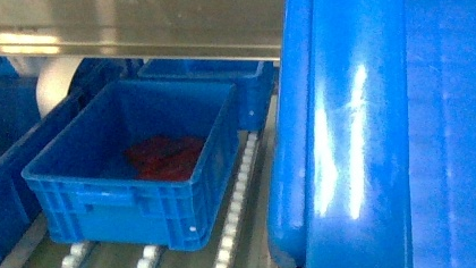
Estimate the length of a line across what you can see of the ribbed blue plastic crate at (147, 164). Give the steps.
True size ≈ 36.5 cm
Opposite edges: (33, 160), (232, 168)
Apparent size = √((232 - 33)² + (168 - 160)²) = 199 px
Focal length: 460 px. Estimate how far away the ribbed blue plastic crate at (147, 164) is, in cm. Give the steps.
Depth = focal length · true size / apparent size = 460 · 36.5 / 199 = 84.4 cm
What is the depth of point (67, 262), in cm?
87.7
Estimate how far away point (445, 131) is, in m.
0.237
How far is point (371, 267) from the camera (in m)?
0.067
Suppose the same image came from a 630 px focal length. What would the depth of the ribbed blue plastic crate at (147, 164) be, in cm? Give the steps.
Depth = focal length · true size / apparent size = 630 · 36.5 / 199 = 115.6 cm
